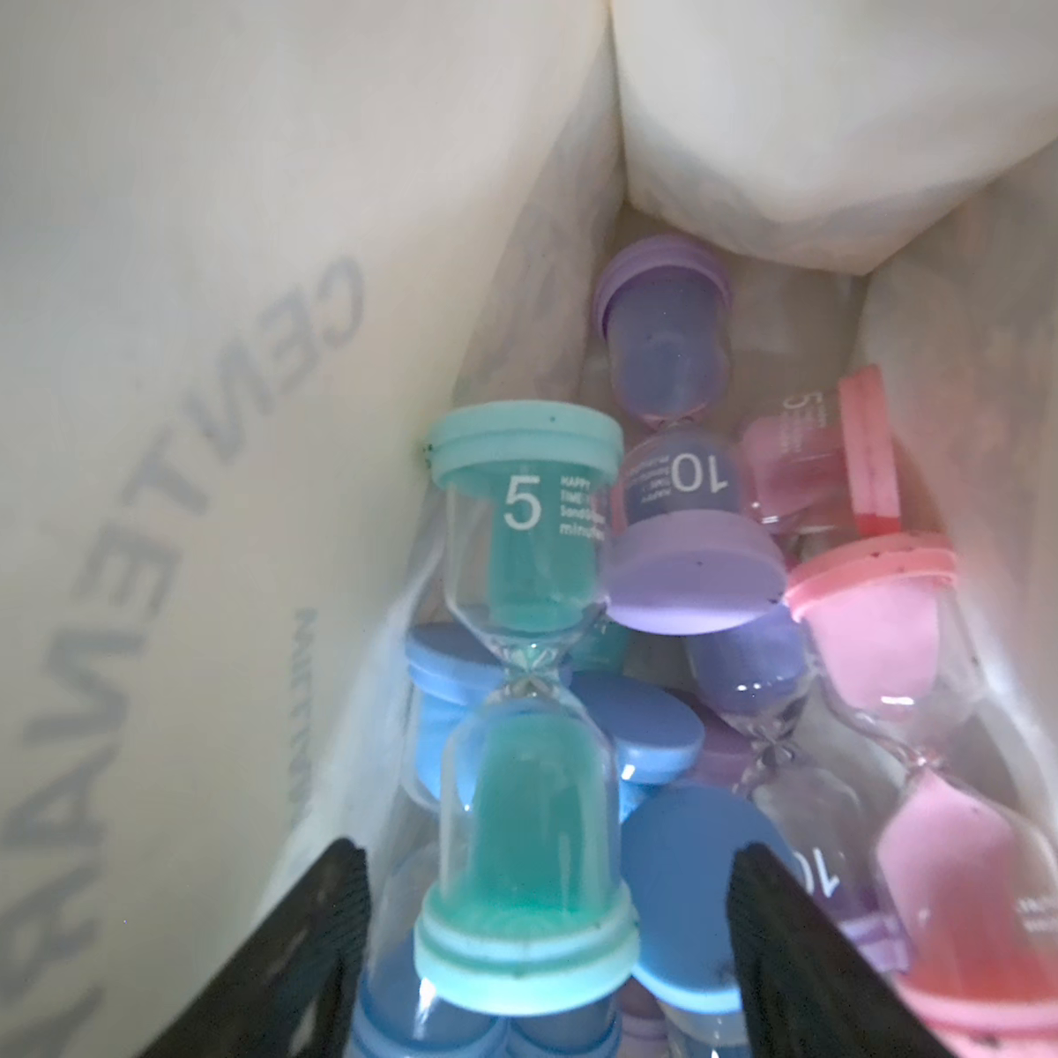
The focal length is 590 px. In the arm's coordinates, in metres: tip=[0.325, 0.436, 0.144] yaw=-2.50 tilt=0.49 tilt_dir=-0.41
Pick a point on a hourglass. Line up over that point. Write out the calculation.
Hourglass: at (525, 923)
Going straight down, the gripper lands at: (584, 820)
Gap right in the picture ≈ -0.008 m
Gap up in the picture ≈ -0.014 m
Picture right, in the arm's axes = (cos(yaw), sin(yaw)) = (cos(-2.50), sin(-2.50)) = (-0.801, -0.598)
Picture up, in the arm's axes = (-sin(yaw), cos(yaw)) = (0.598, -0.801)
Move = gap right × picture right + gap up × picture up = -0.008 × (-0.801, -0.598) + (-0.014) × (0.598, -0.801) = (-0.002, 0.016) m
New position = tip + move = (0.325, 0.436) + (-0.002, 0.016) = (0.323, 0.452) m
Length of the move = √((-0.002)² + 0.016²) = 0.016 m
Lined up before the move (within 0.02 m)? 0.016 < 0.02, so yes
